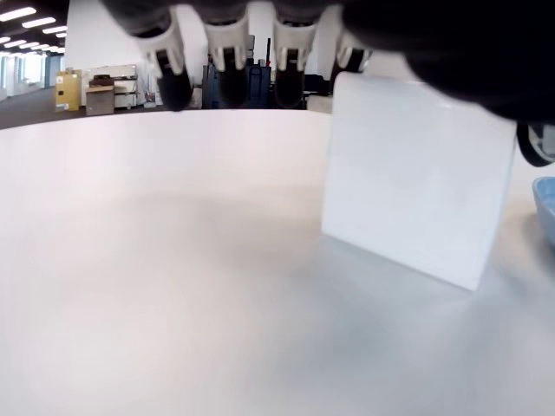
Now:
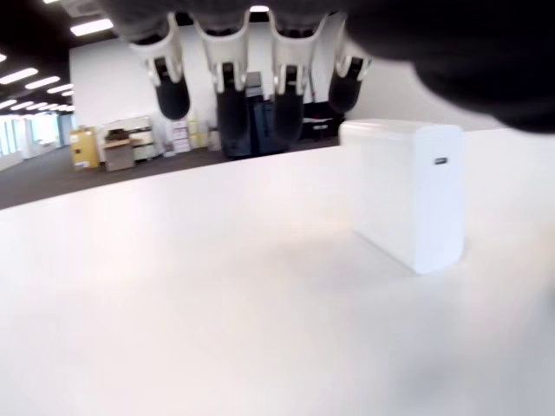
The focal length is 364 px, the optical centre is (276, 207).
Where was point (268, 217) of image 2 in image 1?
[244, 159]
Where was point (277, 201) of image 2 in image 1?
[254, 148]
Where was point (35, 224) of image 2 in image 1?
[22, 148]
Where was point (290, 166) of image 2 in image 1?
[269, 123]
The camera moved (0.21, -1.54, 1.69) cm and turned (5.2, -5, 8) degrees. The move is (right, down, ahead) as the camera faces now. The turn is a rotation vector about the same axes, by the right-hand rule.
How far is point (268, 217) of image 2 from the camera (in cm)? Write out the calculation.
Match in image 1: (244, 159)
Lens distortion: small
Without the rotation = (244, 159) rotated by (-5.2, 5, -8) degrees = (272, 195)
Shift in y = 195 - 217 = -22 px
Pixels from centre = 195 - 207 = -12 px
Depth = (focal length * move down - pixels from centre * move ahead) / shift = (364 * (-1.54) - (-12) * 1.69) / (-22) = (-560.56 - (-20.28)) / (-22) = -540.28 / (-22) = 24.6 cm
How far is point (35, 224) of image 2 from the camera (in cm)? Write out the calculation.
Match in image 1: (22, 148)
Lens distortion: too large to triangulate
Depth: about 28.0 cm
